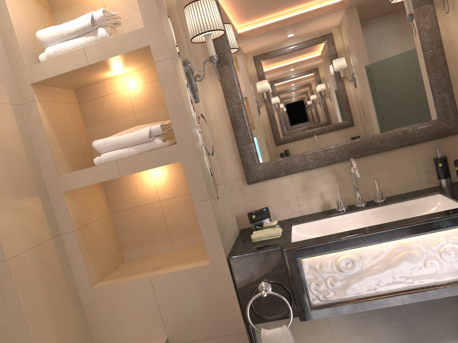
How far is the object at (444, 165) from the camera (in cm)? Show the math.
Opposite edges: (437, 147), (446, 188)
Physical size ~ 21.4 cm
Apparent size = sqrt((446 - 437)**2 + (188 - 147)**2) = 42 px
Focal length ~ 400 px
Depth = focal length * physical size / apparent size = 400 * 21.4 / 42 = 203.8 cm
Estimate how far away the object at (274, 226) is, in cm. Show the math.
Opposite edges: (255, 228), (279, 224)
Physical size ~ 12.4 cm
Apparent size = sqrt((279 - 255)**2 + (228 - 224)**2) = 24 px
Depth = focal length * physical size / apparent size = 400 * 12.4 / 24 = 206.7 cm
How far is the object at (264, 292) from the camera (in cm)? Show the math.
Opposite edges: (261, 282), (261, 332)
Physical size ~ 22.0 cm
Apparent size = 332 - 282 = 50 px
Depth = focal length * physical size / apparent size = 400 * 22.0 / 50 = 176.0 cm
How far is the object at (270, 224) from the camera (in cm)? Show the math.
Opposite edges: (262, 226), (277, 222)
Physical size ~ 8.1 cm
Apparent size = sqrt((277 - 262)**2 + (226 - 222)**2) = 16 px
Depth = focal length * physical size / apparent size = 400 * 8.1 / 16 = 202.5 cm
